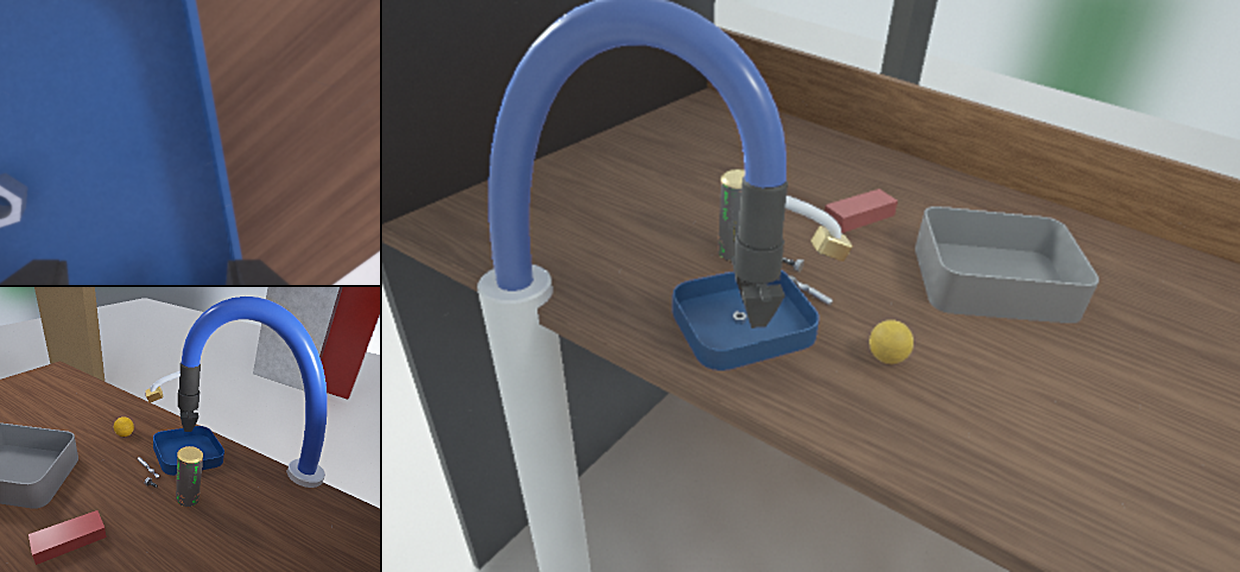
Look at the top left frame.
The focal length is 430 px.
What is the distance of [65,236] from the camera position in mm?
169

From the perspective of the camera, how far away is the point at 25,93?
14.3cm

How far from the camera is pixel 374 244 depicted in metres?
0.188

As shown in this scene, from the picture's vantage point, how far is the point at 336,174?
17.0cm

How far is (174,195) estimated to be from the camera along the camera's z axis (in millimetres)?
165
